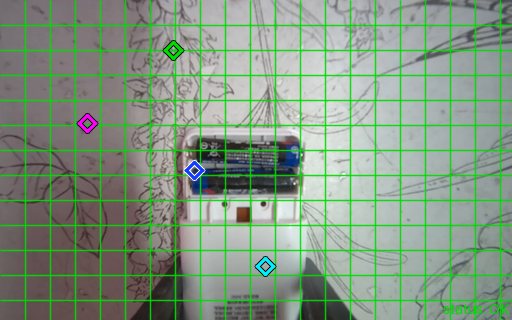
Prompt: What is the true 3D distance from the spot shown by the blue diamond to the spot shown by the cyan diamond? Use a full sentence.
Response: distance from the spot shown by the blue diamond to the spot shown by the cyan diamond is roughly 4.7 cm

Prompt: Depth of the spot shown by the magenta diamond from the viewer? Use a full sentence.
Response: The spot shown by the magenta diamond is at a depth of 8.1 cm.

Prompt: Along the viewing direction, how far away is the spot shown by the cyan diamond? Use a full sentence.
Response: Looking through the camera, the spot shown by the cyan diamond is about 7.9 cm away.

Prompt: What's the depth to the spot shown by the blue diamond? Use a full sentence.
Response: As far as I can tell, the spot shown by the blue diamond is 7.6 cm from the camera.

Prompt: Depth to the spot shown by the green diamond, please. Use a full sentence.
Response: The spot shown by the green diamond has a depth from the camera of 8.1 cm.

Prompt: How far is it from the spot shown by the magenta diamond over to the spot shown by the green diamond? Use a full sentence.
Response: As the crow flies, the spot shown by the magenta diamond to the spot shown by the green diamond is 4.9 cm.

